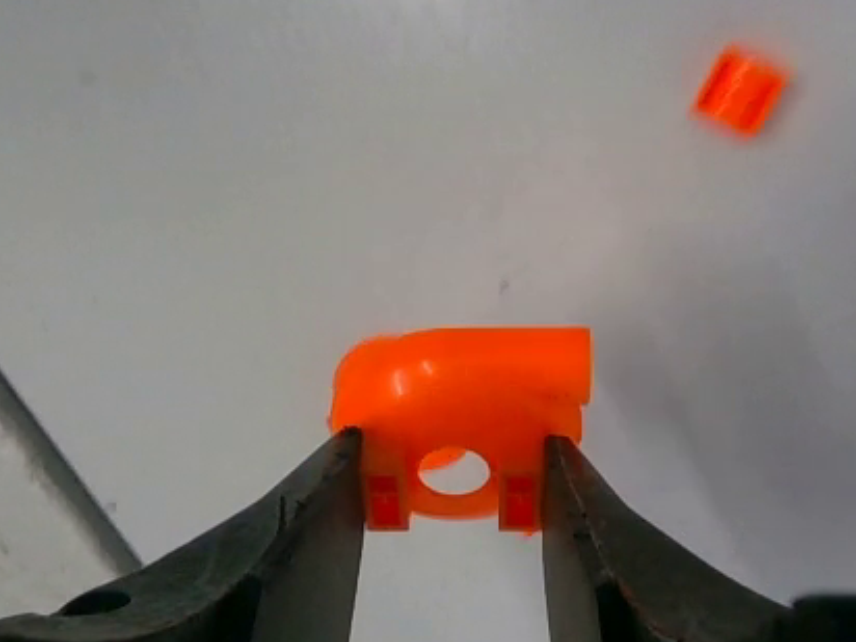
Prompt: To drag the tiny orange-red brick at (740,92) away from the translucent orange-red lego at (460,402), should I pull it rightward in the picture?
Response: yes

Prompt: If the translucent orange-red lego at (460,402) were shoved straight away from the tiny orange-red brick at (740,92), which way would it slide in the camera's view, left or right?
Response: left

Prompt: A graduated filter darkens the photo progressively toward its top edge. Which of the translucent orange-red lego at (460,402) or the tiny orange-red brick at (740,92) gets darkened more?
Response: the tiny orange-red brick

